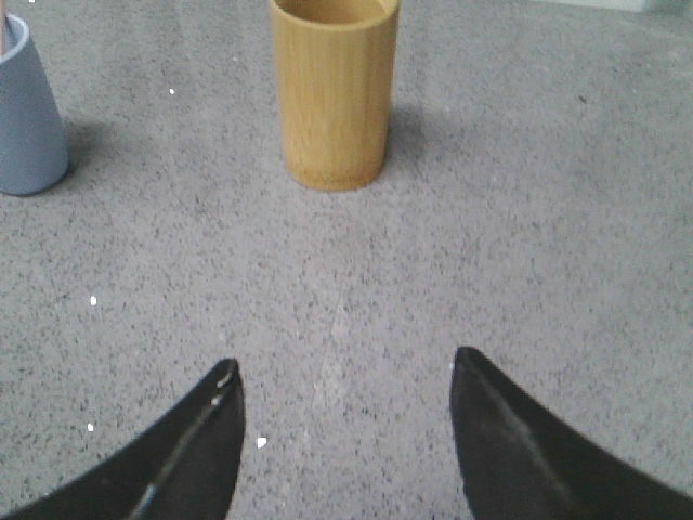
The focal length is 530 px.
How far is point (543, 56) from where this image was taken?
527mm

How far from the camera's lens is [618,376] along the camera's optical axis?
302 millimetres

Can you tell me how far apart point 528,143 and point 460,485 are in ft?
0.93

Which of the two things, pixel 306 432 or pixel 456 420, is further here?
pixel 306 432

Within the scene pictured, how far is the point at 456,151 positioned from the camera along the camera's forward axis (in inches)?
16.91

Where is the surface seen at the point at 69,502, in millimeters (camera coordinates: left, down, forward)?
(33, 31, 65)

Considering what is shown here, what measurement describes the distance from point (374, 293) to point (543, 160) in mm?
191

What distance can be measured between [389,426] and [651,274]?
0.675ft

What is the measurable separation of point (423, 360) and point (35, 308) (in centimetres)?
23.3

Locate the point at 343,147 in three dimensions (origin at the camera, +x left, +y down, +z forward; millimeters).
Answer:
(0, -67, 361)

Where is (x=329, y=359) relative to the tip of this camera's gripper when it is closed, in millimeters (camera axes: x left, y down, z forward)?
(11, 32, 188)

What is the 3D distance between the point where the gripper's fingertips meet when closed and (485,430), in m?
0.03

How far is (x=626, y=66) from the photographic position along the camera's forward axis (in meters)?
0.52

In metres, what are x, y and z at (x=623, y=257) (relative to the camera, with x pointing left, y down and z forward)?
(-0.188, 0.007, 0.361)

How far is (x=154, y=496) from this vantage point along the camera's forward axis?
66mm

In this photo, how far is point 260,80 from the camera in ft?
1.60

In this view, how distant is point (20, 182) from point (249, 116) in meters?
0.18

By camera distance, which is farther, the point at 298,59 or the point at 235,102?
the point at 235,102

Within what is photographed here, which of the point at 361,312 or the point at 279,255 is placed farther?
the point at 279,255

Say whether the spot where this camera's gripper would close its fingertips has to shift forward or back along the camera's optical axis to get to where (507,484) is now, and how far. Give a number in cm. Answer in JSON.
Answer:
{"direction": "back", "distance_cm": 3.4}

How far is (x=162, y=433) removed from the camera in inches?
3.24

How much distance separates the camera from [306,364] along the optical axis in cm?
30.2

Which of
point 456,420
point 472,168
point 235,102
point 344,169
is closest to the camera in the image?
point 456,420

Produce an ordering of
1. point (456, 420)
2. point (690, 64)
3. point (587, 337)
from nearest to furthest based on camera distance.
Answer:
1. point (456, 420)
2. point (587, 337)
3. point (690, 64)

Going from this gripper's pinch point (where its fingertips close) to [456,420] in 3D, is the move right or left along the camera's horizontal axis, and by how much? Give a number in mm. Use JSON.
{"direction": "right", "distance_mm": 20}

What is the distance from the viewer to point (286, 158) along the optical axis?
390 millimetres

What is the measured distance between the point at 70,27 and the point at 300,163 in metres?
0.33
